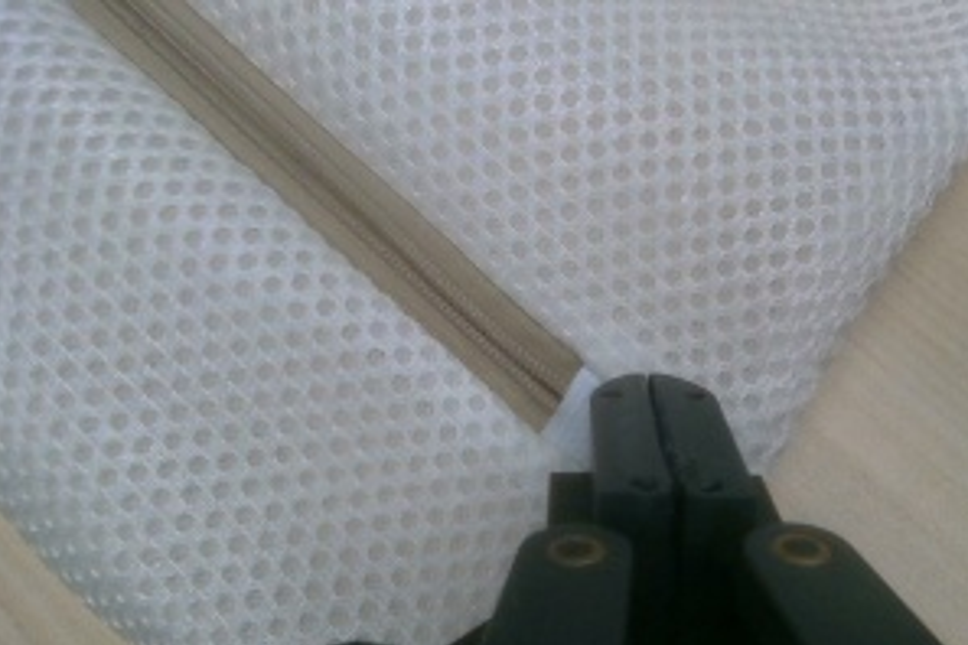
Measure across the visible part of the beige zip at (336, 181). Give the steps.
Physical size ≈ 1.1 cm
Edges: (305, 216), (358, 158)
Size in the image = √((358 - 305)² + (216 - 158)²) = 79 px
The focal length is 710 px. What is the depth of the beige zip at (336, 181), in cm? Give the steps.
Depth = focal length × physical size / size in the image = 710 × 1.1 / 79 = 9.9 cm
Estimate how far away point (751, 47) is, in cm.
10.6
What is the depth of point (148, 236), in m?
0.097
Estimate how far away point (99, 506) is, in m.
0.091
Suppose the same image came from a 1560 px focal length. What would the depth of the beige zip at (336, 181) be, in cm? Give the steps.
Depth = focal length × physical size / size in the image = 1560 × 1.1 / 79 = 21.7 cm
